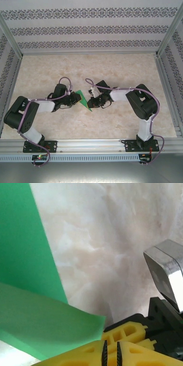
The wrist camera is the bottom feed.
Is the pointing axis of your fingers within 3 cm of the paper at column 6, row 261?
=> no
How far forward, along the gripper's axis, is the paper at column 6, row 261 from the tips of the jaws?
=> 2.4 cm
